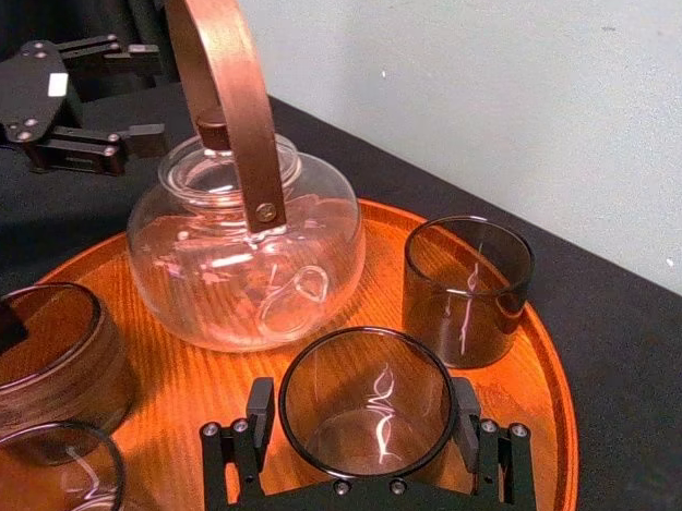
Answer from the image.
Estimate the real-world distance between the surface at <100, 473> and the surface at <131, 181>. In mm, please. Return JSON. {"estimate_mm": 325}
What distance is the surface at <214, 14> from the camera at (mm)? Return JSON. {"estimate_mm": 173}
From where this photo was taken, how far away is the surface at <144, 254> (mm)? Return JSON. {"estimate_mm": 237}
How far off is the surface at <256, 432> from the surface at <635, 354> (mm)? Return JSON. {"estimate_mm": 223}
